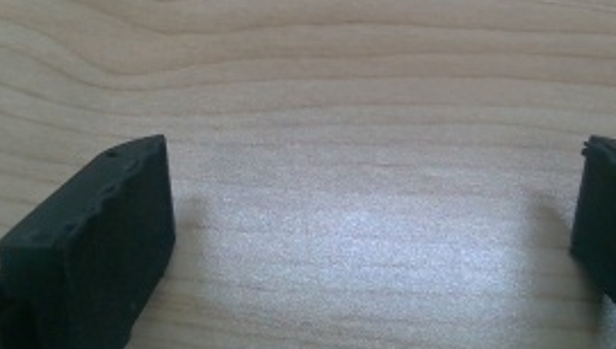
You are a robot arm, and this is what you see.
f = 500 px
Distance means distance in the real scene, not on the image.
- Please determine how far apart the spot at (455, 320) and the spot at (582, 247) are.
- 2.9 centimetres
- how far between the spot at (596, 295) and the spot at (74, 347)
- 9.2 centimetres
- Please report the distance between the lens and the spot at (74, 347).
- 6.4 centimetres
